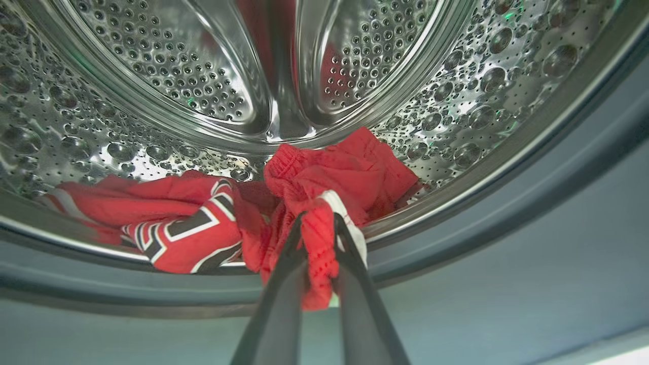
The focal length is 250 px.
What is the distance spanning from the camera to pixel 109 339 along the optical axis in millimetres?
110

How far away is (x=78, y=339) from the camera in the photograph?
10.7 cm
